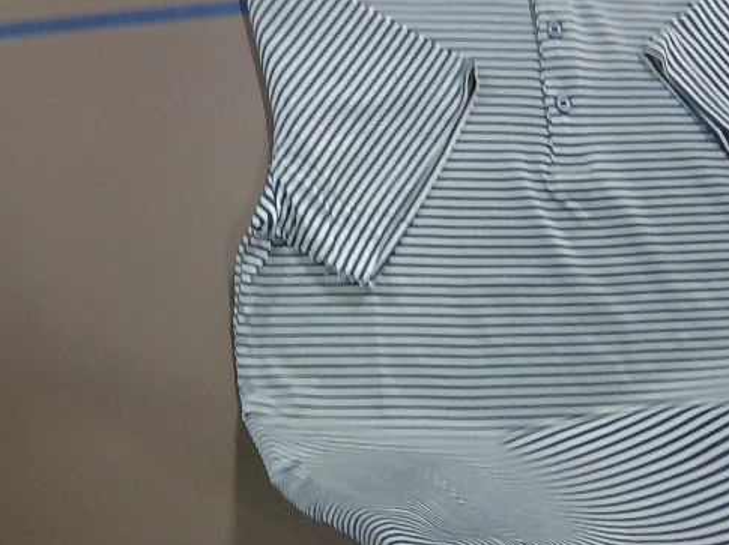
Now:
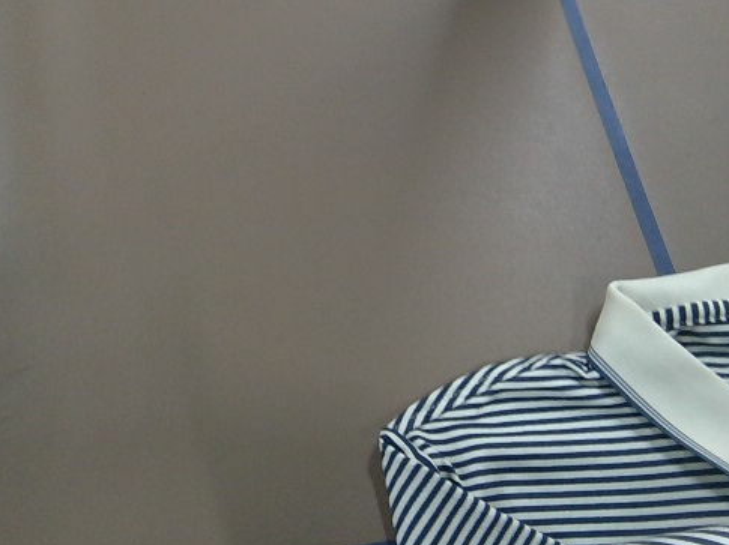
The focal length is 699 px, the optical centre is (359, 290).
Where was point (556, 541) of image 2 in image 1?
[366, 7]
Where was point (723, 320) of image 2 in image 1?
out of view
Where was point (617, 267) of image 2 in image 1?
out of view
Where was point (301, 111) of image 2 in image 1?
out of view
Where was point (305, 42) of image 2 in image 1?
out of view
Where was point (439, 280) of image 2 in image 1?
out of view
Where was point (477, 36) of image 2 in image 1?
out of view
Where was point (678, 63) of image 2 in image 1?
out of view
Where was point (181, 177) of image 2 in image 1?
out of view
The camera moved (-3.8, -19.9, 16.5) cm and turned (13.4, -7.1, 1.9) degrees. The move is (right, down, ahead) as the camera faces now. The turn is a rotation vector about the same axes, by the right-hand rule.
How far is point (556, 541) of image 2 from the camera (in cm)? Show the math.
In image 1: (366, 7)
Lens distortion: small
Corrected for the turn = (366, 7) rotated by (-13.4, 7.1, -1.9) degrees = (444, 181)
Parallax in y = 181 - 541 = -360 px
Pixels from centre = 181 - 290 = -109 px
Depth = (focal length * move down - pixels from centre * move ahead) / parallax = (699 * (-19.9) - (-109) * 16.5) / (-360) = (-13910.1 - (-1798.5)) / (-360) = -12111.6 / (-360) = 33.6 cm
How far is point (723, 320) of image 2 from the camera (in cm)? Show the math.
In image 1: out of view, so can't triangulate
Depth: about 37.1 cm
